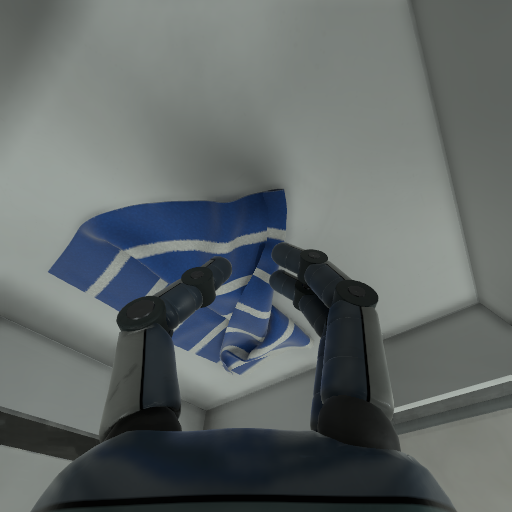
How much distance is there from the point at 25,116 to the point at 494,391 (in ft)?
9.821

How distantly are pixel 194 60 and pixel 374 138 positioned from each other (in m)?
0.139

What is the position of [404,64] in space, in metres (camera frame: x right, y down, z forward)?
(0.099, -0.127, 0.129)

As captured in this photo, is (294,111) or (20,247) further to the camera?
(20,247)

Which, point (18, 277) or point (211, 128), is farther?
point (18, 277)

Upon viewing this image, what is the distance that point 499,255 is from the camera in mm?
170

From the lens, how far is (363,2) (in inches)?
4.50

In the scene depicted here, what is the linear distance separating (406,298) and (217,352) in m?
0.266

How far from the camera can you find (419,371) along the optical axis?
0.773 ft

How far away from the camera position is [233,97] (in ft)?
0.447

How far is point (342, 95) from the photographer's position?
13.7cm

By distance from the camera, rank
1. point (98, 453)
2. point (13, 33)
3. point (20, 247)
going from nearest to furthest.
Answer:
point (98, 453), point (13, 33), point (20, 247)

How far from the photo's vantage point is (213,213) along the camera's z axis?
0.569 feet

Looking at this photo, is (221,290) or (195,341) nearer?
(221,290)

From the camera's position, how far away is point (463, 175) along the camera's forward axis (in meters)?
0.154

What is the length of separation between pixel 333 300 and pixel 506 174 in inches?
6.13

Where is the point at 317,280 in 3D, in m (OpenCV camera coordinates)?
(0.027, 0.011, 0.085)

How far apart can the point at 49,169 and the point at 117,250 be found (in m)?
0.081

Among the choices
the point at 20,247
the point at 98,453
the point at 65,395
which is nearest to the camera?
the point at 98,453

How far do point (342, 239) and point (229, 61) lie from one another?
0.167 m

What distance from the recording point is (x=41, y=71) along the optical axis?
12.8 centimetres

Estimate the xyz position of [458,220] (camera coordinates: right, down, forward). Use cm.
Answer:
(19.6, -3.4, 18.7)

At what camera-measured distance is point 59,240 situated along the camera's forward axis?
19.2cm
